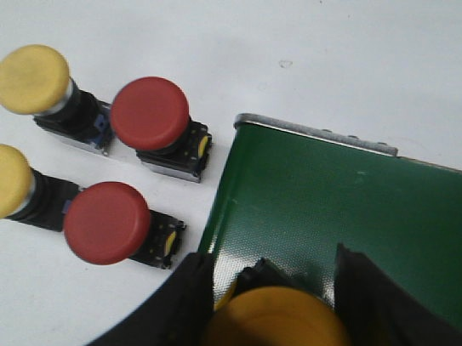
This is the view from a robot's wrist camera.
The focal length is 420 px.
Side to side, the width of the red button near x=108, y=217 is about 3.8 centimeters.
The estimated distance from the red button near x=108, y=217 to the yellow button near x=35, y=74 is 8.3 centimeters.
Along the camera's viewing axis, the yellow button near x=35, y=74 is 20.6 centimeters out.
